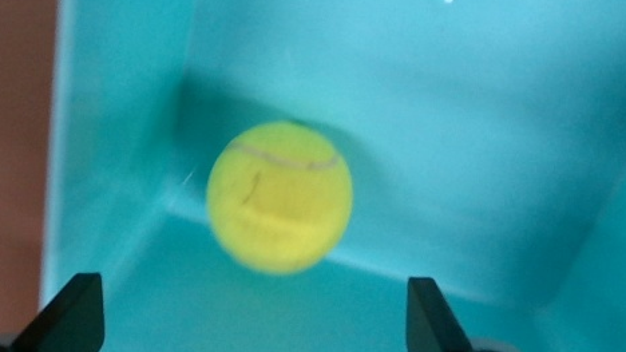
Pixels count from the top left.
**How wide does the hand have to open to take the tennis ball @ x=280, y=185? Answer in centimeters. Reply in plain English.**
To grasp the tennis ball @ x=280, y=185, the gripper must open about 7.2 centimeters.

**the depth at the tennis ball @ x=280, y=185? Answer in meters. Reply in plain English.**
The tennis ball @ x=280, y=185 has a depth from the camera of 0.242 meters.

